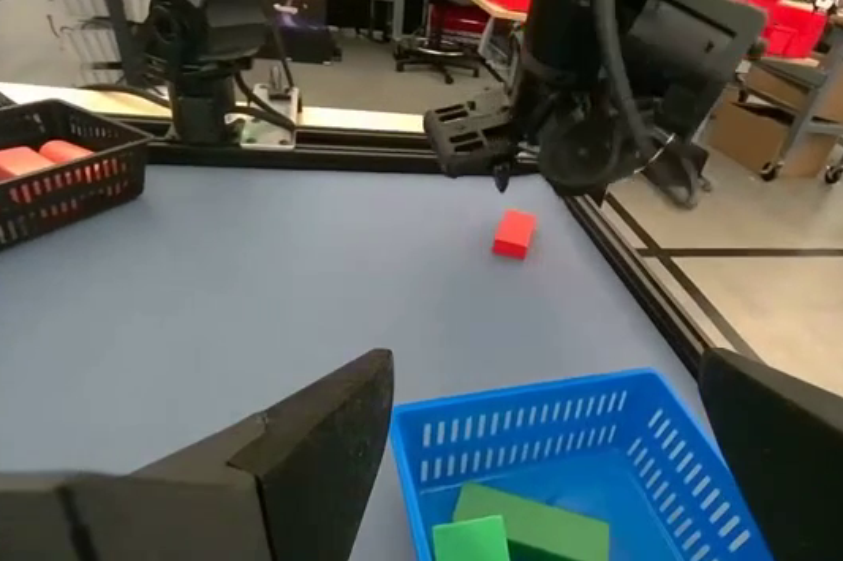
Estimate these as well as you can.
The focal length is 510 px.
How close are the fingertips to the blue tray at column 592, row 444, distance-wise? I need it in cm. 20.1 cm
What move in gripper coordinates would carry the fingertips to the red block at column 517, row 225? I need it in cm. right 0.7 cm, down 6.1 cm and forward 35.9 cm
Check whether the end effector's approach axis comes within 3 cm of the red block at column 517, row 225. no
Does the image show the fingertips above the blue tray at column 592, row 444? yes
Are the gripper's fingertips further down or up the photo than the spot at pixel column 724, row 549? up
